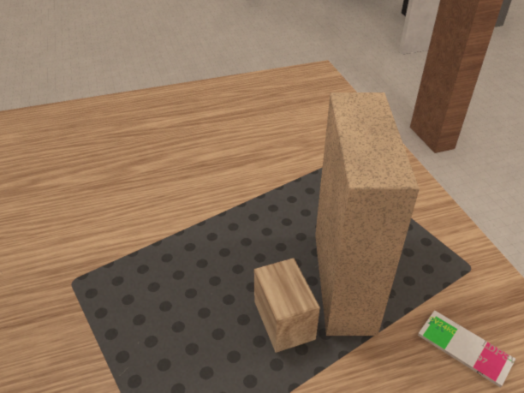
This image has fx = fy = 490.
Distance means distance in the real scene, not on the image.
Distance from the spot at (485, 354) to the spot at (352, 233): 20 cm
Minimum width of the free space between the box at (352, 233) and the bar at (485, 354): 4 cm
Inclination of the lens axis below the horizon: 43°
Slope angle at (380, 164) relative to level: 0°
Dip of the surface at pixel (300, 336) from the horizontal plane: 90°
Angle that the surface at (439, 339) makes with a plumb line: 89°
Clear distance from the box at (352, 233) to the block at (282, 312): 1 cm
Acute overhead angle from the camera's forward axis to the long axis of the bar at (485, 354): 49°
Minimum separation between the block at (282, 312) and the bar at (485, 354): 10 cm
